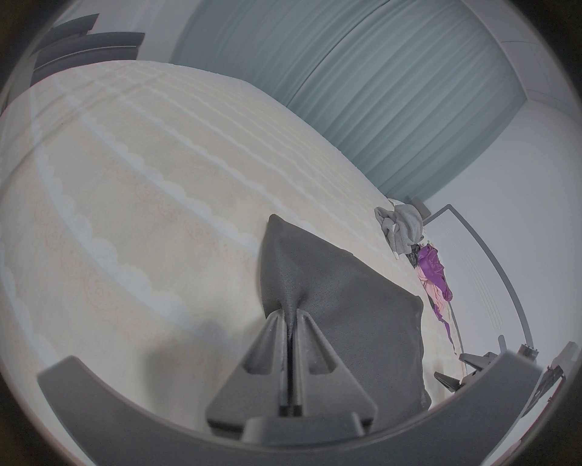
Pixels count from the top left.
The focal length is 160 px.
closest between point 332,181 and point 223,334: point 223,334
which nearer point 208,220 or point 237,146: point 208,220
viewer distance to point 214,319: 85 mm
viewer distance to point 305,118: 1208 mm
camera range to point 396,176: 1355 mm
